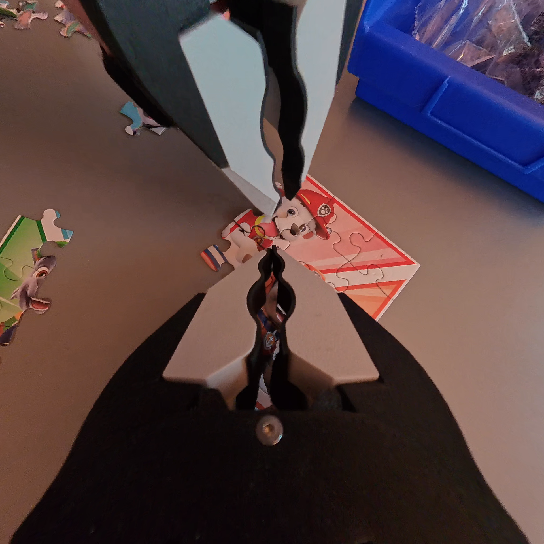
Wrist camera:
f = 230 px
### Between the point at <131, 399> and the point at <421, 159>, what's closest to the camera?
The point at <131, 399>

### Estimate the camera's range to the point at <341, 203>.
About 0.17 metres

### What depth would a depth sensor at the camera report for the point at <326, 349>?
About 0.07 metres

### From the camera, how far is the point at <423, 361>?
About 0.14 metres

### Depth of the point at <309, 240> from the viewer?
About 0.16 metres

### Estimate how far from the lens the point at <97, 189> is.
About 0.16 metres

